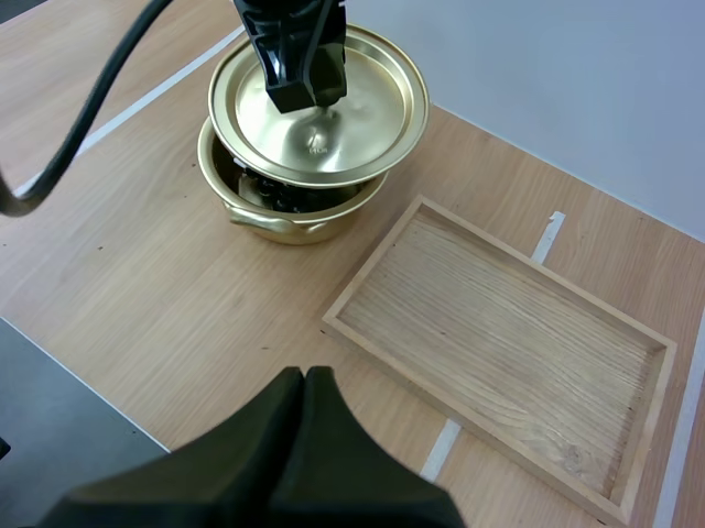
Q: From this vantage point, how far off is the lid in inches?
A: 12.6 inches
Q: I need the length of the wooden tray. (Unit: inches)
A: 10.2 inches
